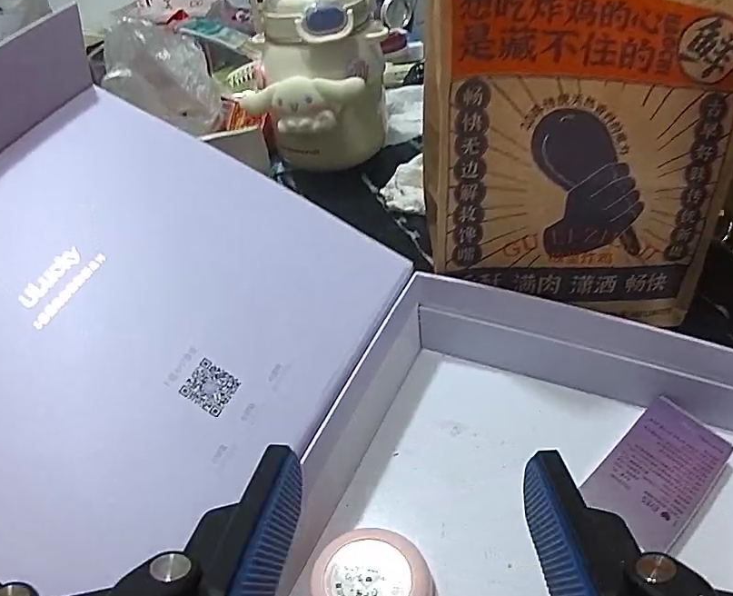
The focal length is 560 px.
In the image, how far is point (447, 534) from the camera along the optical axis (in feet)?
0.77

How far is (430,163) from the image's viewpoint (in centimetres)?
25.4

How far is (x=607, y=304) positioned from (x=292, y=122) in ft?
0.84

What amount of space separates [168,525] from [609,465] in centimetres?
18.8

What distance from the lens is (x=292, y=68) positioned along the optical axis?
0.38 m

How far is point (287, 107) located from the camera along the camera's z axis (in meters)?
0.39

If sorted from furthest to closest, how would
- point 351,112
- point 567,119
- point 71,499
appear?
point 351,112, point 567,119, point 71,499

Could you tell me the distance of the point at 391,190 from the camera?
16.24 inches

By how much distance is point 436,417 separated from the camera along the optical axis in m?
0.28

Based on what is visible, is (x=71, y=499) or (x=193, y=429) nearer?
(x=71, y=499)

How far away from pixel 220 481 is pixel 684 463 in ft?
0.67

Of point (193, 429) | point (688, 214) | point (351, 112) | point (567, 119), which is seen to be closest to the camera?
point (193, 429)

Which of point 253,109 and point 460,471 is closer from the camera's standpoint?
point 460,471

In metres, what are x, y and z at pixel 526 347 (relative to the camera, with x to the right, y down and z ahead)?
(0.081, 0.025, 0.276)

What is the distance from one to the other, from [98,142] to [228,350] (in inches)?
5.56

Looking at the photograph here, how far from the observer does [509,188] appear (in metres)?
0.25

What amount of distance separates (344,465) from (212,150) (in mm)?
174

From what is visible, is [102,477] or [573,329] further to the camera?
[573,329]

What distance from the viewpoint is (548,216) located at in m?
0.26

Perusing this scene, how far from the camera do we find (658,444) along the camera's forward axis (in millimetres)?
230

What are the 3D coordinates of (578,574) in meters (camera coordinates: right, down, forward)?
(0.033, 0.044, 0.076)

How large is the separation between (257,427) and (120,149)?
0.17m

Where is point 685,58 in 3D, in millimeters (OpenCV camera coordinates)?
(134, -104, 194)
